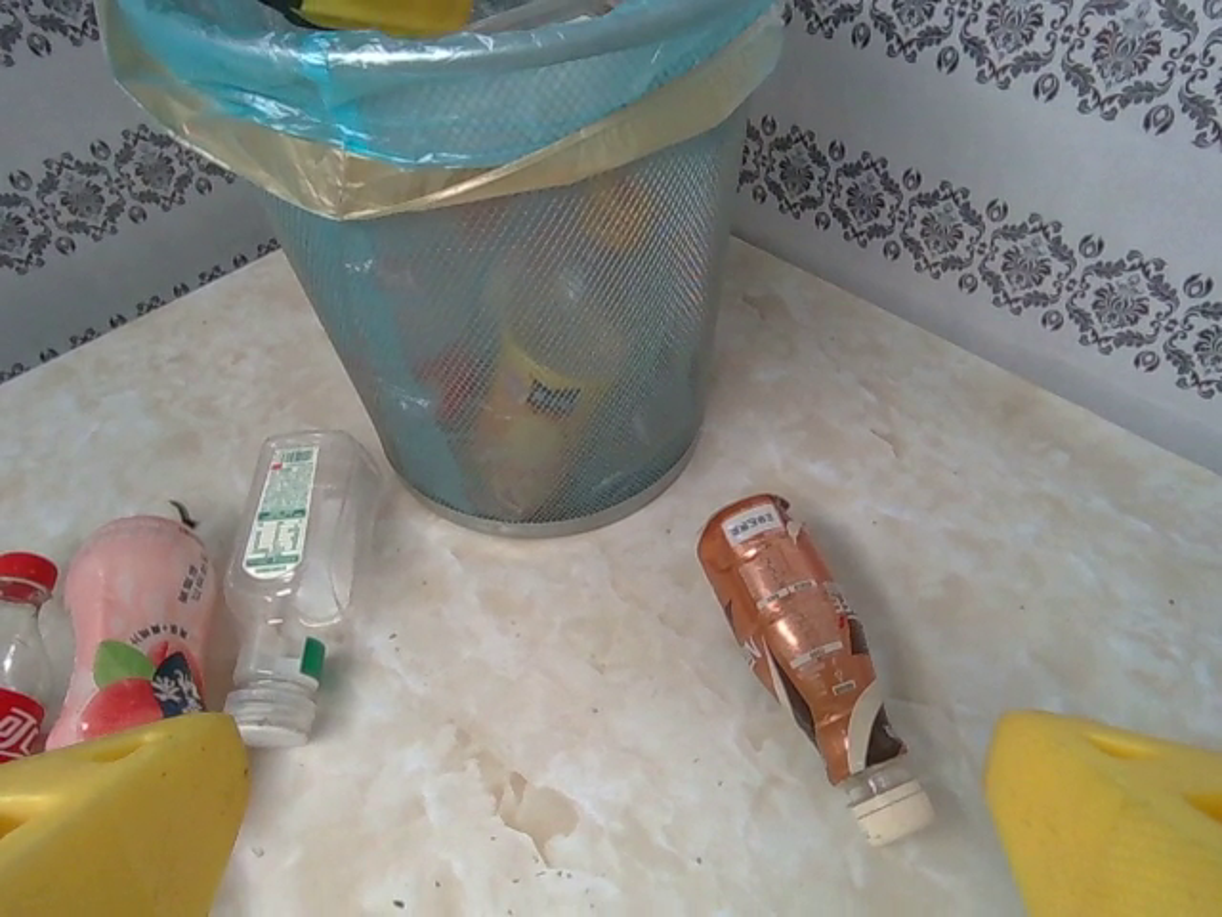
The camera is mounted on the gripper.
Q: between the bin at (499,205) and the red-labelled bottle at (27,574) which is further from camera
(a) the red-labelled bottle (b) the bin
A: a
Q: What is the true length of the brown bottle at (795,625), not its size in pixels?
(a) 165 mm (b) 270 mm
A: a
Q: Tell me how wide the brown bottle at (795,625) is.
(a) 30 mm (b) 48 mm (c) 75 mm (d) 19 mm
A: b
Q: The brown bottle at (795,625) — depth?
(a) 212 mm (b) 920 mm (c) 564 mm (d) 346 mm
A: d
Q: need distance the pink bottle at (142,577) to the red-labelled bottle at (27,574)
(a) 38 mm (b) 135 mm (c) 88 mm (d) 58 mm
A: c
